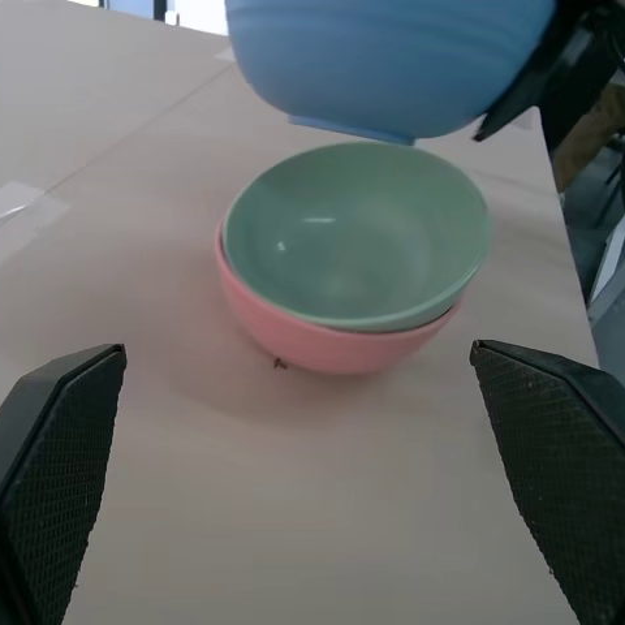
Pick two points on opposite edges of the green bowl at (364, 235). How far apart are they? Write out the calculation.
True span ~ 12.1 cm
Edge pixels: (228, 216), (486, 253)
Span in the image = sqrt((486 - 228)**2 + (253 - 216)**2) = 261 px
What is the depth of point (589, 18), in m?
0.21
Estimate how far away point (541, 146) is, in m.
0.55
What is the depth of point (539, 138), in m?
0.57
